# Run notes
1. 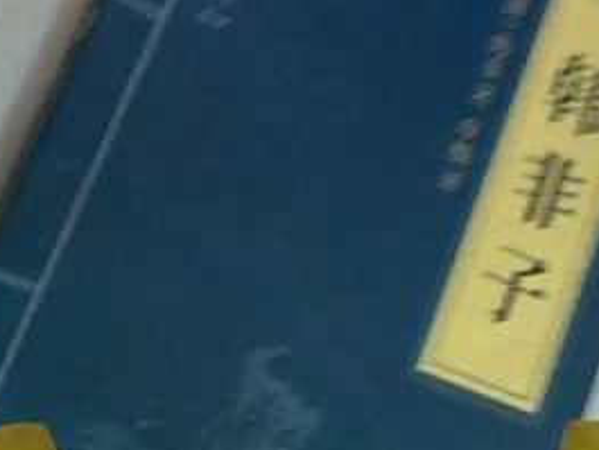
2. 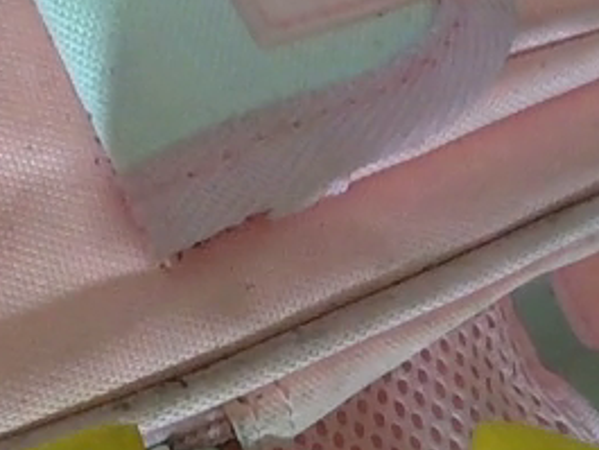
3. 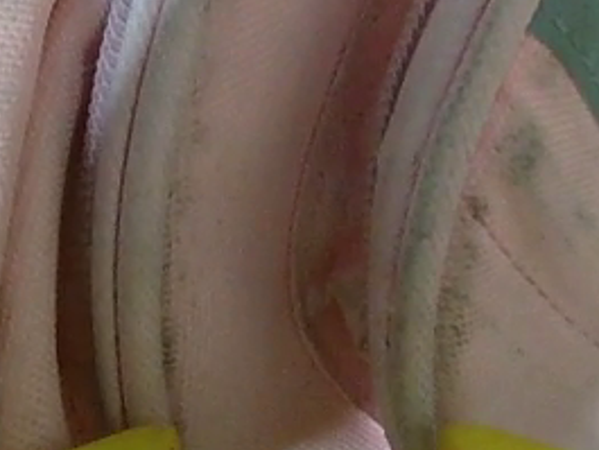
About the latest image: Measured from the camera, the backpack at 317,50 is 104 mm away.
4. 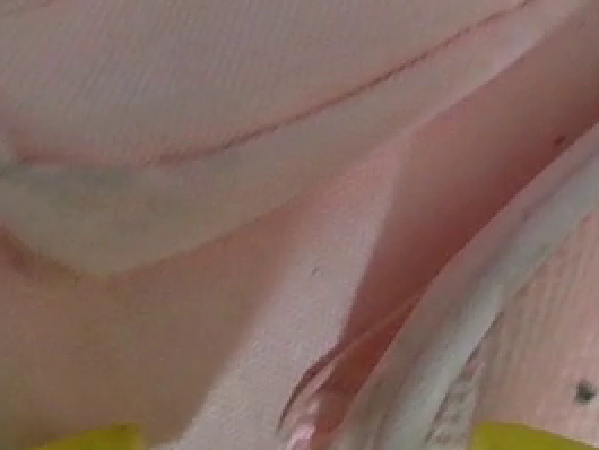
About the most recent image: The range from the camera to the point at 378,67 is 111 mm.
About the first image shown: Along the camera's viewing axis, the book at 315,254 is 168 mm out.
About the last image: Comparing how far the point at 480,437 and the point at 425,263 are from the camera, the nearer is the point at 480,437.
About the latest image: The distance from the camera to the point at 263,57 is 107 mm.
